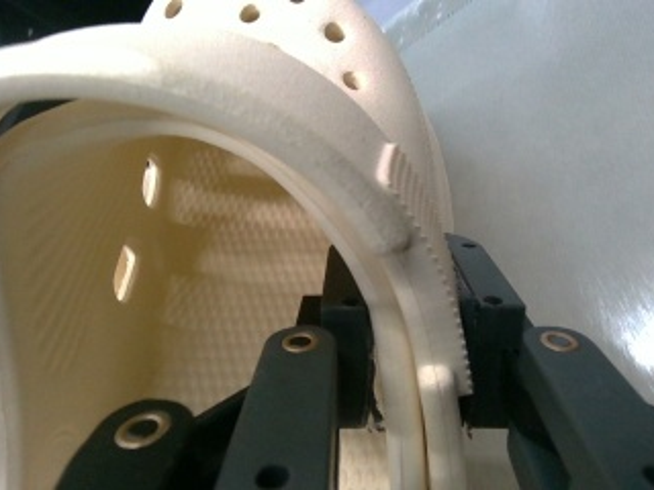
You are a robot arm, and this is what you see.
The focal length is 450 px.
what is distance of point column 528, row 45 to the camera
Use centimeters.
Depth: 18.5 cm.
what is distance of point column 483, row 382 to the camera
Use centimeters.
Depth: 7.6 cm.
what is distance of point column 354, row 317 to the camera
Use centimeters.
Depth: 7.6 cm.
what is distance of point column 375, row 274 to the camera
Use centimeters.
Depth: 7.1 cm.
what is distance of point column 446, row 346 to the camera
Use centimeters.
Depth: 7.0 cm.
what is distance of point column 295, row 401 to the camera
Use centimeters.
Depth: 6.1 cm.
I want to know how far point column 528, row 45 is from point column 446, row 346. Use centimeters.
About 16.8 cm.
